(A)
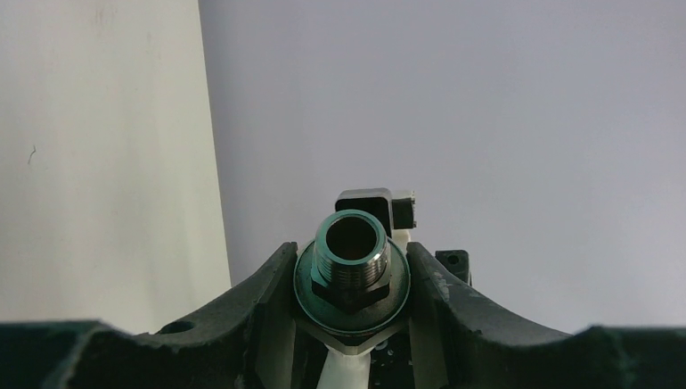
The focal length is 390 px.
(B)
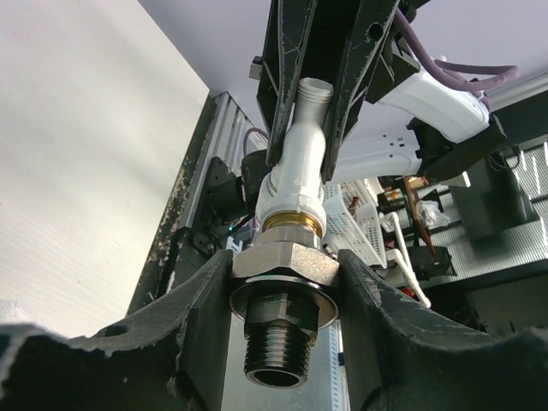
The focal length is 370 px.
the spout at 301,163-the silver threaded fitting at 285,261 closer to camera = silver threaded fitting
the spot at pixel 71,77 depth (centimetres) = 45.9
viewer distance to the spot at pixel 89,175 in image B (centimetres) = 43.5
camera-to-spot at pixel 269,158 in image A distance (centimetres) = 71.7
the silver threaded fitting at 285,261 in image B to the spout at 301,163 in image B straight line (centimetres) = 5.9
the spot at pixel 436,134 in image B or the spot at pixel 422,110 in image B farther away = spot at pixel 436,134 in image B
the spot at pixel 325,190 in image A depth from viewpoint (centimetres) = 71.2
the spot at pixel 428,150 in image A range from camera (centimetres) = 69.5
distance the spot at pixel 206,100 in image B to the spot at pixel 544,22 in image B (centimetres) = 64.9
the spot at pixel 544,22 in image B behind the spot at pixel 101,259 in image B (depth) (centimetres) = 24.2
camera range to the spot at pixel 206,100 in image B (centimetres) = 73.9
